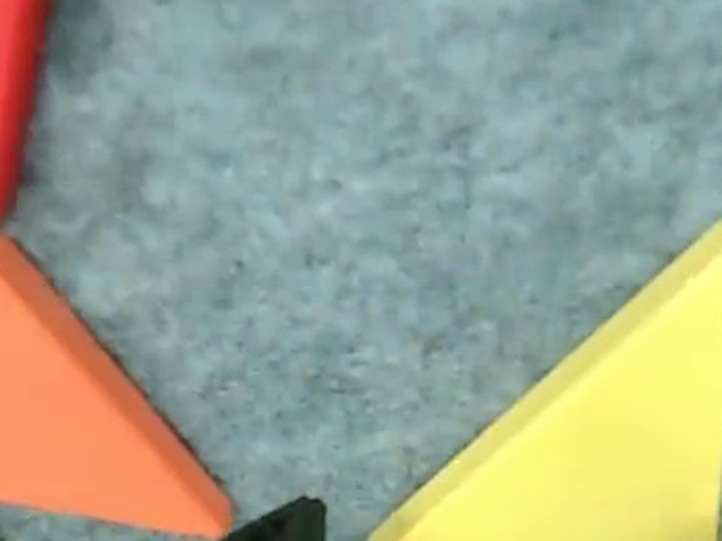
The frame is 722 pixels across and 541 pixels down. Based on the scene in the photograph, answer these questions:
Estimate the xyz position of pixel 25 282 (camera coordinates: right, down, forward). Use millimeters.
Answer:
(-42, 2, 118)

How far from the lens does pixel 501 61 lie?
0.360ft

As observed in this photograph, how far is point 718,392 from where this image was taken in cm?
11.8

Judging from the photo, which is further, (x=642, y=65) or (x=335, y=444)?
(x=335, y=444)

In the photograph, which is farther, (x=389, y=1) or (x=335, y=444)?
(x=335, y=444)

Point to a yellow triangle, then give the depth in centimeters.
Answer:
(592, 496), 12.5 centimeters

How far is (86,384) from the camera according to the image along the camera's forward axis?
0.121 meters

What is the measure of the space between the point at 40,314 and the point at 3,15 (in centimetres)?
3.6

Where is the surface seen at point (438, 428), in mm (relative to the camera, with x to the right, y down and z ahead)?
(11, 22, 129)

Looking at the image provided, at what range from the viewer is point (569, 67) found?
0.110 meters

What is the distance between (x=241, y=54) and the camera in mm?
111

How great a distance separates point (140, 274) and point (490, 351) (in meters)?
0.047

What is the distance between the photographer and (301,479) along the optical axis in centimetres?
13.3

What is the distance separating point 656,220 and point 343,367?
1.76 inches

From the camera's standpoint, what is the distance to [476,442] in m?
0.129

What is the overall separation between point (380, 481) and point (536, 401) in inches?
1.03

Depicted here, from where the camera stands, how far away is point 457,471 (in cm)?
12.9
